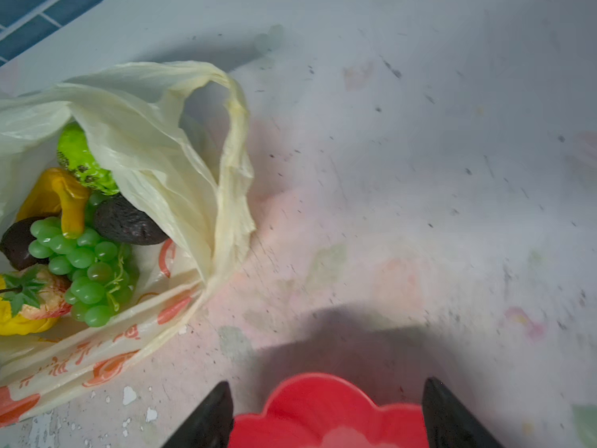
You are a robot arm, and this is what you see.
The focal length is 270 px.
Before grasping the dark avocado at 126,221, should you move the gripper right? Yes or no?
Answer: No
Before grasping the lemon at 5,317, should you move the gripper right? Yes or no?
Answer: No
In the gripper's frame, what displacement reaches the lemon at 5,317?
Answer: Left by 32.2 cm, then down by 10.1 cm, then forward by 14.4 cm
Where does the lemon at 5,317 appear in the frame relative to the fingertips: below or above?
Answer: Above
